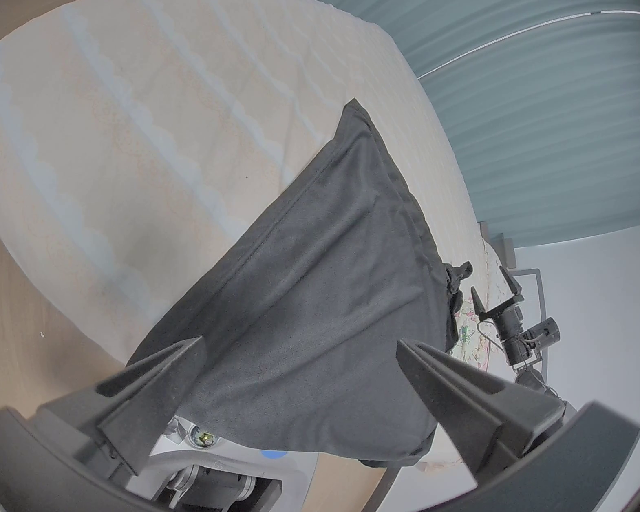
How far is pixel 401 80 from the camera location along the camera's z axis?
0.590m

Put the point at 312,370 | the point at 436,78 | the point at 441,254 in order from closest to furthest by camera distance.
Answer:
1. the point at 312,370
2. the point at 441,254
3. the point at 436,78

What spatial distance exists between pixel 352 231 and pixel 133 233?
0.195 meters

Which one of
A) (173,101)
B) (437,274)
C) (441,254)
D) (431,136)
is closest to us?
(173,101)

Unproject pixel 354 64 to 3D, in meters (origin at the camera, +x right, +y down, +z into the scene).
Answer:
(0.080, -0.390, 0.335)

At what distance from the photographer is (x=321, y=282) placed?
0.191 metres

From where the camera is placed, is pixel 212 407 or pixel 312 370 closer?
pixel 212 407

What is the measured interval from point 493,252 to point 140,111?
6.357 ft

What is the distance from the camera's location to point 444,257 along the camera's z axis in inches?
20.46

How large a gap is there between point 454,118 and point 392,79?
1069 mm

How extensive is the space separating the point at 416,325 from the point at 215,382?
319 mm

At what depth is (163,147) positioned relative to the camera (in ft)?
0.362

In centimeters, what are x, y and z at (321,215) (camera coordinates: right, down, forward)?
(0.1, -3.7, 19.4)

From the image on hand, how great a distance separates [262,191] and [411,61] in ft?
5.296

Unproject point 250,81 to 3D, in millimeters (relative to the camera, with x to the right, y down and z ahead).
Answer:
(-66, -173, 163)

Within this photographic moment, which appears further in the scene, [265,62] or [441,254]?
[441,254]

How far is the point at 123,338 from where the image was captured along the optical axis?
0.091 metres

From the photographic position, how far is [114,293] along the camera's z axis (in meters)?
0.089

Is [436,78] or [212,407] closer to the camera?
[212,407]

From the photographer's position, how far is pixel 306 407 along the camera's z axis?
0.551ft

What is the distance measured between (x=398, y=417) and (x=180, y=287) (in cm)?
36.2

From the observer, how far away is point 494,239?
1.758m

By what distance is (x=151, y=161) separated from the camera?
0.104 metres
